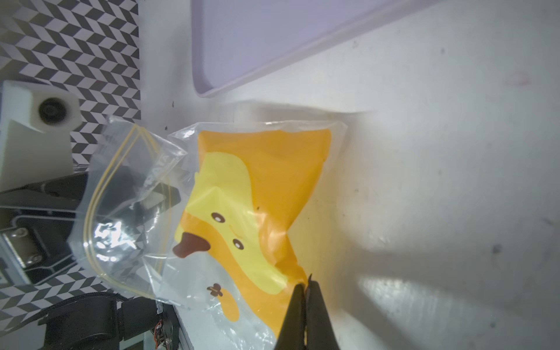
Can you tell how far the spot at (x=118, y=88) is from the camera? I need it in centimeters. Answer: 52.4
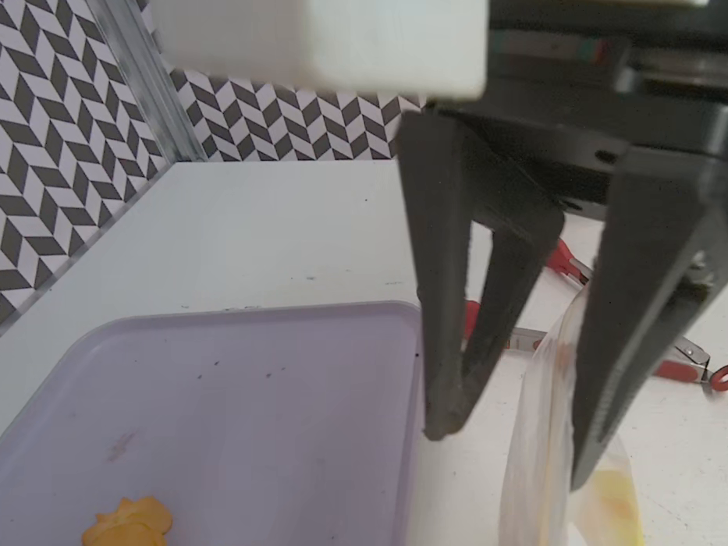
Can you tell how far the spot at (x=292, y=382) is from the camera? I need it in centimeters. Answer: 39.5
